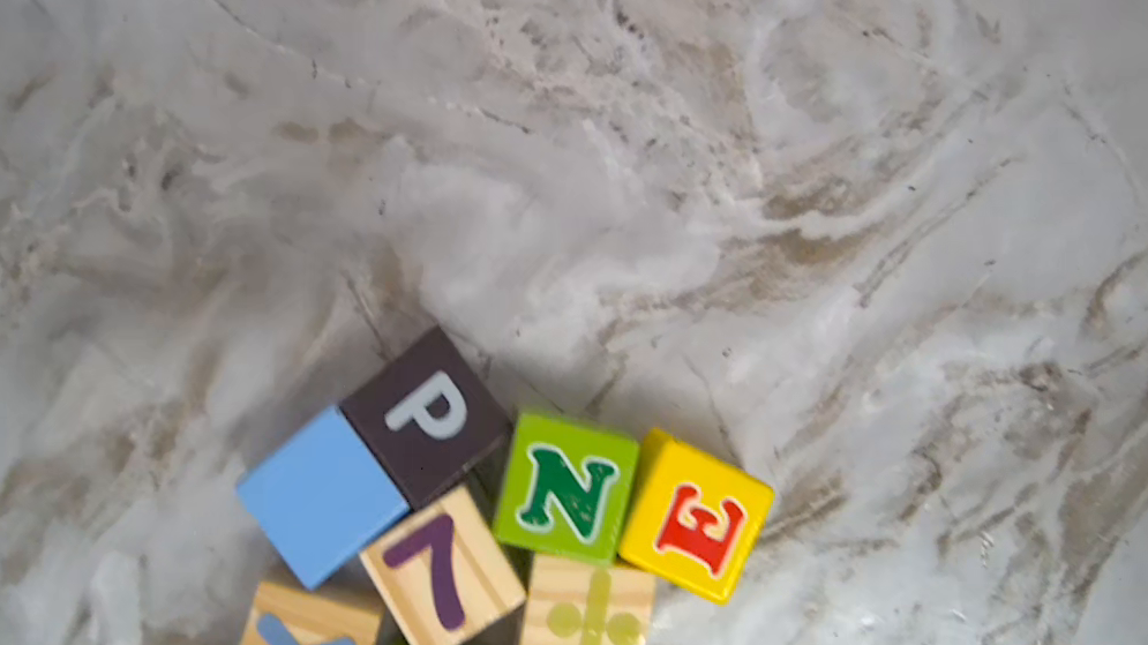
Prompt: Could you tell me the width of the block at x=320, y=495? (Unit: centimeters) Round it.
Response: About 3 centimeters.

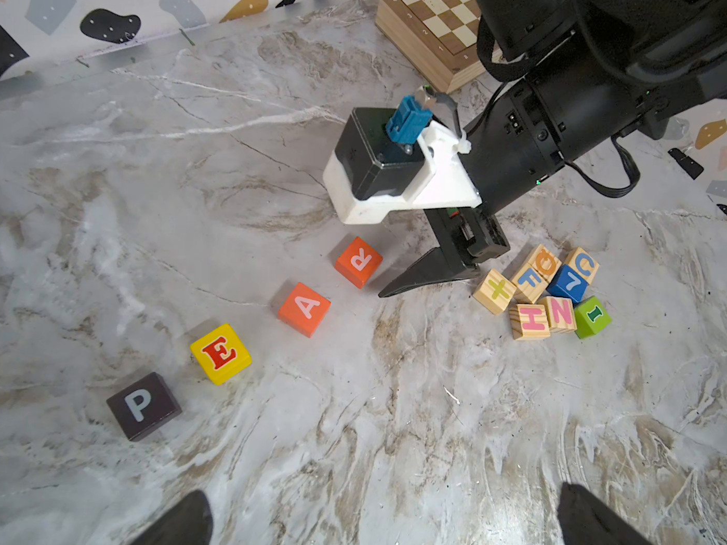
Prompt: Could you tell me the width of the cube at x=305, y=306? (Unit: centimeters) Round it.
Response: About 3 centimeters.

